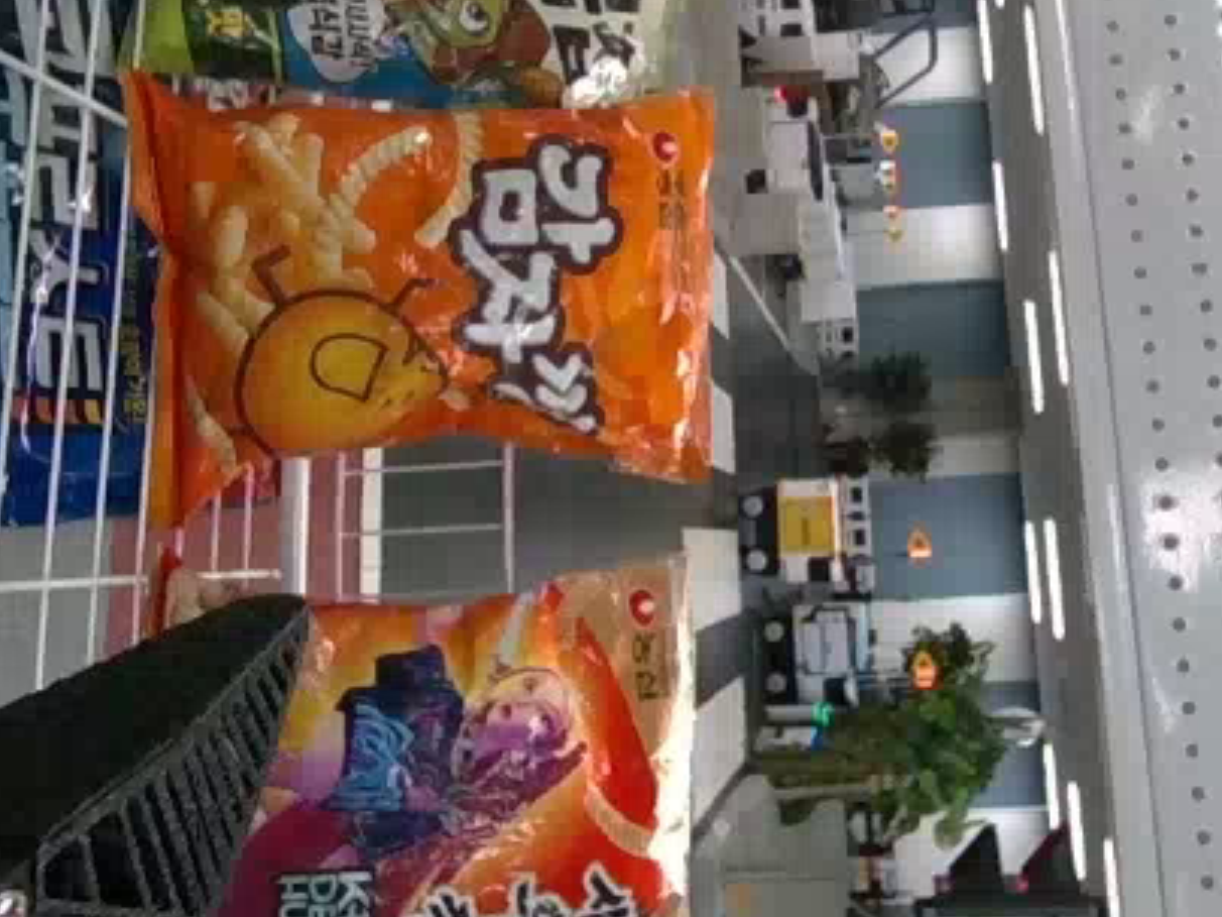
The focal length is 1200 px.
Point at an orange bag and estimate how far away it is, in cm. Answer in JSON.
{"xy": [382, 273], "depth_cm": 43.9}
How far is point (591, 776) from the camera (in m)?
0.434
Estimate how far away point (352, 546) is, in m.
0.571
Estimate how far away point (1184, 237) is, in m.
0.498
